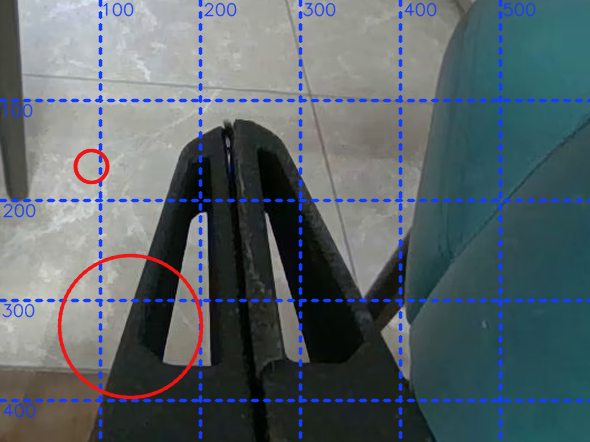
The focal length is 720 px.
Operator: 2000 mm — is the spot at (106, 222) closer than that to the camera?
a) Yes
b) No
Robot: a)
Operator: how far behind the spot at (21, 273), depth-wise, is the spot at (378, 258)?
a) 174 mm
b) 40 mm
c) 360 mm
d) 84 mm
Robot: a)
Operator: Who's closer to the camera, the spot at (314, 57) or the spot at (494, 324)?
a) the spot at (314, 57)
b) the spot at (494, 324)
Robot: b)
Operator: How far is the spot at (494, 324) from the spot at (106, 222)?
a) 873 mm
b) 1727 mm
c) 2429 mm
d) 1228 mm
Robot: a)
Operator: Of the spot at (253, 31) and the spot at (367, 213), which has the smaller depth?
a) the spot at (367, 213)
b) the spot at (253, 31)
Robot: a)
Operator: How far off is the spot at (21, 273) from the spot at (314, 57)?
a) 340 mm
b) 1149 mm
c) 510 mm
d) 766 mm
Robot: d)
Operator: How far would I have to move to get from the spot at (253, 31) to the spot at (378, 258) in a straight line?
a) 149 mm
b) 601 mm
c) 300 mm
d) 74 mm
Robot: b)
